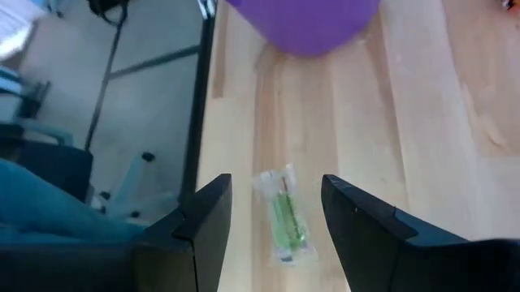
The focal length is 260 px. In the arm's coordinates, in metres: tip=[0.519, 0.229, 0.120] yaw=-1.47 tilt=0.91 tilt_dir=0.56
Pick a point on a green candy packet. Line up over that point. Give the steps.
Green candy packet: at (284, 220)
Where the gripper would land: (346, 223)
Error right in the image ~ -0.048 m
Error up in the image ~ 0.005 m
Image right, in the arm's axes = (cos(yaw), sin(yaw)) = (cos(-1.47), sin(-1.47)) = (0.101, -0.995)
Image up, in the arm's axes = (-sin(yaw), cos(yaw)) = (0.995, 0.101)
Move = error right * image right + error up * image up = -0.048 * (0.101, -0.995) + 0.005 * (0.995, 0.101) = (0.000, 0.048) m
New position = tip + move = (0.519, 0.229) + (0.000, 0.048) = (0.519, 0.277) m
Distance to move = sqrt(0.000**2 + 0.048**2) = 0.048 m
Lined up before moving (within 0.02 m)? 0.048 >= 0.02, so no
